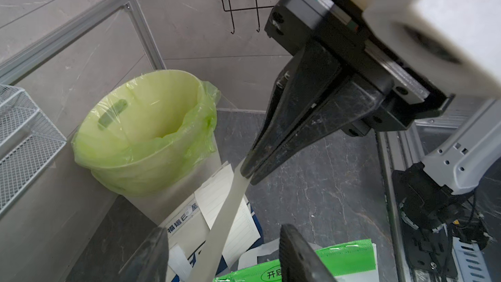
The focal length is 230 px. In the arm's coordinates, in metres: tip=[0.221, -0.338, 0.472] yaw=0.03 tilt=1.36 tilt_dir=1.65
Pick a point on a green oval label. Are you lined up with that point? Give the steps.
Green oval label: pixel (271, 274)
Where the gripper would land if lowered straight down: (227, 251)
Gap right in the image ≈ 0.008 m
Gap up in the image ≈ 0.044 m (measured parallel to the ground, though from here the point appears below the landing spot)
Image right, in the arm's axes = (cos(yaw), sin(yaw)) = (cos(0.03), sin(0.03)) = (1.000, 0.030)
Image up, in the arm's axes = (-sin(yaw), cos(yaw)) = (-0.030, 1.000)
Move = gap right × image right + gap up × image up = 0.008 × (1.000, 0.030) + 0.044 × (-0.030, 1.000) = (0.007, 0.044) m
Target = tip + move = (0.221, -0.338) + (0.007, 0.044) = (0.228, -0.294) m
Length of the move = √(0.007² + 0.044²) = 0.045 m
Lined up (within 0.02 m)? 0.045 ≥ 0.02, so no
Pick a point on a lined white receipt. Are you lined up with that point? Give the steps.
Lined white receipt: pixel (210, 195)
Where the gripper would land if lowered straight down: (227, 251)
Gap right in the image ≈ -0.066 m
Gap up in the image ≈ 0.149 m
Image right, in the arm's axes = (cos(yaw), sin(yaw)) = (cos(0.03), sin(0.03)) = (1.000, 0.030)
Image up, in the arm's axes = (-sin(yaw), cos(yaw)) = (-0.030, 1.000)
Move = gap right × image right + gap up × image up = -0.066 × (1.000, 0.030) + 0.149 × (-0.030, 1.000) = (-0.070, 0.147) m
Target = tip + move = (0.221, -0.338) + (-0.070, 0.147) = (0.151, -0.191) m
Length of the move = √((-0.070)² + 0.147²) = 0.163 m
Lined up (within 0.02 m)? 0.163 ≥ 0.02, so no
